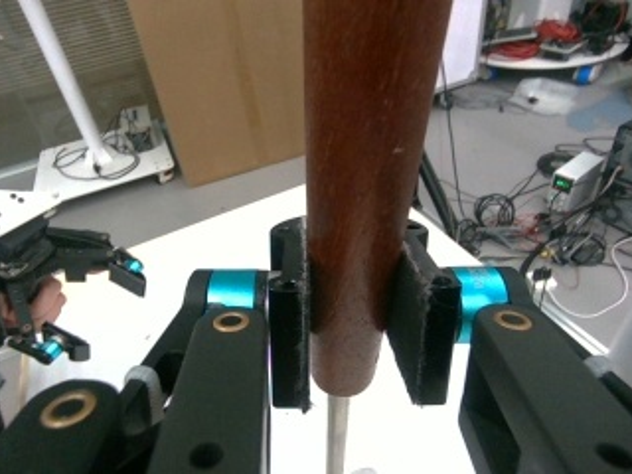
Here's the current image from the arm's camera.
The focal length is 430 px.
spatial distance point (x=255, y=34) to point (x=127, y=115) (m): 0.93
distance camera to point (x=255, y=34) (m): 1.78
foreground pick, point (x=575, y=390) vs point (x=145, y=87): point (x=575, y=390)
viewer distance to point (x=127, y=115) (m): 2.27
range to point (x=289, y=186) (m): 1.96
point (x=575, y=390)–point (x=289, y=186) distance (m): 1.93
